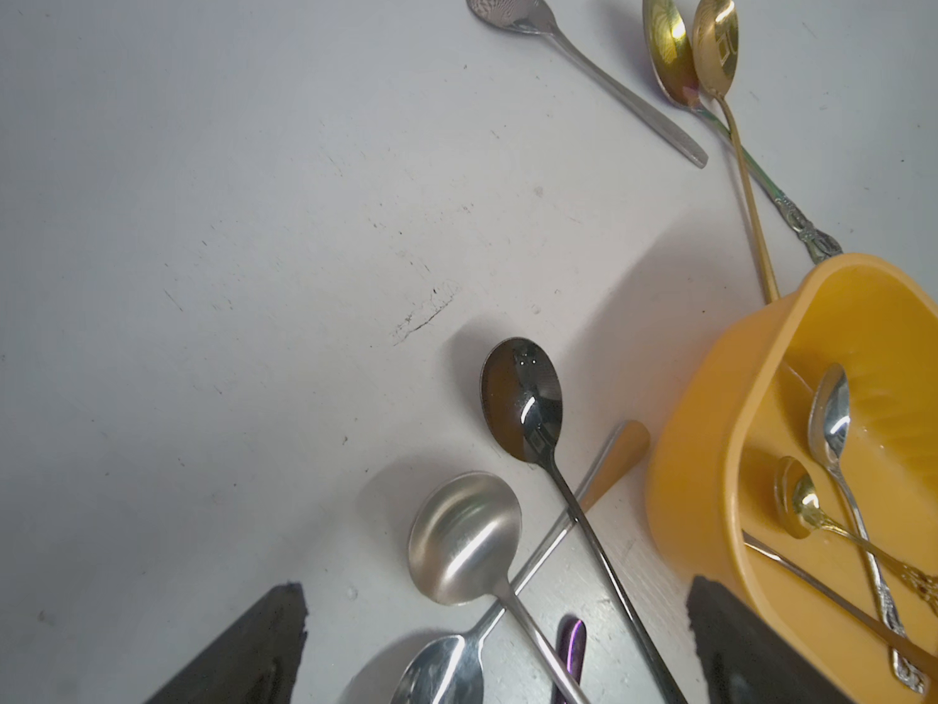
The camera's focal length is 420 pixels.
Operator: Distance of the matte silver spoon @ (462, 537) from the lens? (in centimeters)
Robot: about 16.6 centimeters
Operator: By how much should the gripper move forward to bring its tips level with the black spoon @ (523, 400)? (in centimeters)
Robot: about 9.2 centimeters
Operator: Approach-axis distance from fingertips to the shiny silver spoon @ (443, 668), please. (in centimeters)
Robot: about 3.3 centimeters
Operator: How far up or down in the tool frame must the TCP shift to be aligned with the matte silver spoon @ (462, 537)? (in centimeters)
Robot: down: 4.7 centimeters
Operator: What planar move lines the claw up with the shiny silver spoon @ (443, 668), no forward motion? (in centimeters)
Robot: left: 1.4 centimeters; down: 8.8 centimeters
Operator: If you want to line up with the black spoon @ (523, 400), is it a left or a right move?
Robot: right
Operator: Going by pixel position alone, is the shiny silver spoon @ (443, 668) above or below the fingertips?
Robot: below
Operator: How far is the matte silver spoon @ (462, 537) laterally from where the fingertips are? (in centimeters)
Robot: left: 0.6 centimeters
